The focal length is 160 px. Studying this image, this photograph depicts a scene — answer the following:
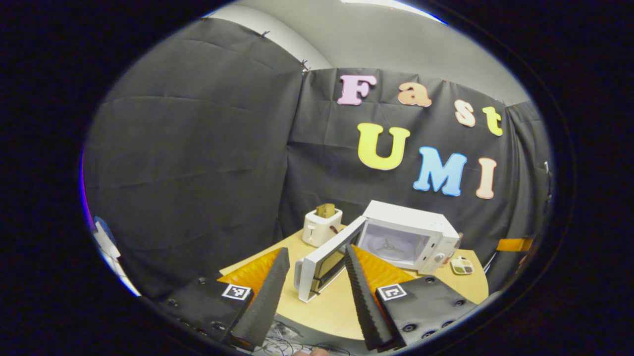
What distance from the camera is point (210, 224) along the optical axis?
0.704 m

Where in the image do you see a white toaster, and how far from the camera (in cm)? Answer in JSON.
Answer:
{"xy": [321, 226], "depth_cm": 70.7}

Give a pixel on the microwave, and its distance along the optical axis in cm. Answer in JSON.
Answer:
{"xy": [421, 223], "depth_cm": 56.4}

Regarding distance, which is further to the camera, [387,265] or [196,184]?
[196,184]

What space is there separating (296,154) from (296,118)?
1.074 feet

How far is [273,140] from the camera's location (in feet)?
3.277

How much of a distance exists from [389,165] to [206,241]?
1251mm

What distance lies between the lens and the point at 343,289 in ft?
1.501

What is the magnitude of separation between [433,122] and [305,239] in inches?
45.75

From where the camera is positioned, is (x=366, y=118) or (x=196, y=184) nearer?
(x=196, y=184)

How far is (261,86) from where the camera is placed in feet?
2.615

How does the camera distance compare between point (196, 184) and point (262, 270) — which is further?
point (196, 184)

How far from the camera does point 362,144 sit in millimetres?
1011

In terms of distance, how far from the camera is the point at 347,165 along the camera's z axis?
3.472 feet

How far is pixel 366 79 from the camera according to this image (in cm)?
96.1

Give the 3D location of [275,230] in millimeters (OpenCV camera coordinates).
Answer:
(-335, 442, 1153)

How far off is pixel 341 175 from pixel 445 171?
73.5cm

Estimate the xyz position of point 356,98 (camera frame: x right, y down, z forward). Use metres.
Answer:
(0.292, -0.697, 1.012)

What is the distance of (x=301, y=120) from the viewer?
112.6 centimetres
